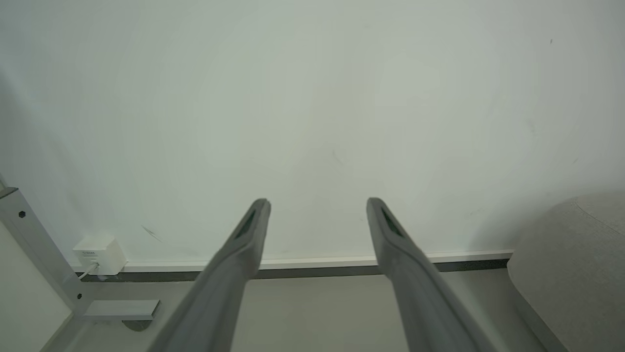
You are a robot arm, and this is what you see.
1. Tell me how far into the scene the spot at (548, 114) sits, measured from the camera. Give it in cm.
48.1 centimetres
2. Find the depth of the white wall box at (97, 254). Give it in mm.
564 millimetres
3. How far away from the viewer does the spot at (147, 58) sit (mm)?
413 millimetres
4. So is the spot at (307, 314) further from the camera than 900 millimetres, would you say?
no
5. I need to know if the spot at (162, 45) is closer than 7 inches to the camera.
no
